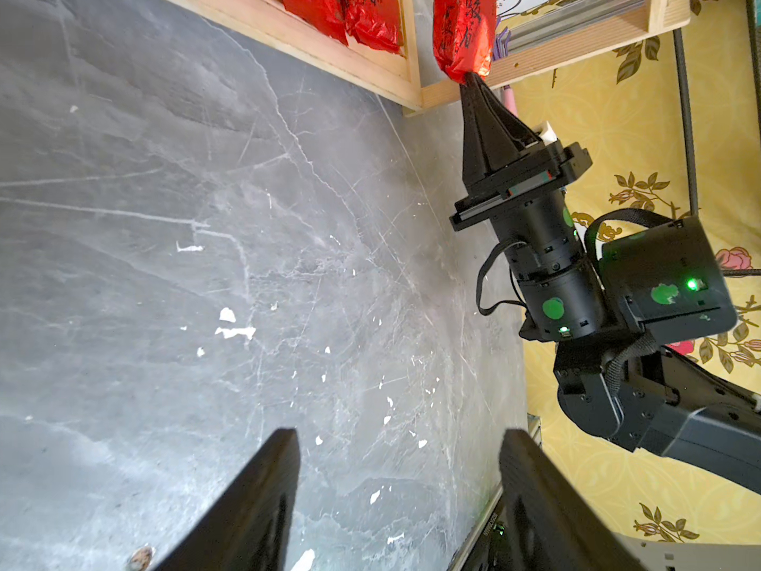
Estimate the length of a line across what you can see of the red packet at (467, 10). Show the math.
Actual span ≈ 4.6 cm
Endpoints: (433, 10), (495, 10)
Span in pixels = 495 − 433 = 62 px
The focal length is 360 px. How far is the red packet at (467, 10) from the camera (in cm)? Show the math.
Distance from the camera = focal length × actual span / span in pixels = 360 × 4.6 / 62 = 26.7 cm
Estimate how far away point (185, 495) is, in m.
0.173
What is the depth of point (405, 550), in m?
0.321
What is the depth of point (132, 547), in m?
0.154
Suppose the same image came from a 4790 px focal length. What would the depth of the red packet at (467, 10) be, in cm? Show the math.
Distance from the camera = focal length × actual span / span in pixels = 4790 × 4.6 / 62 = 355.4 cm
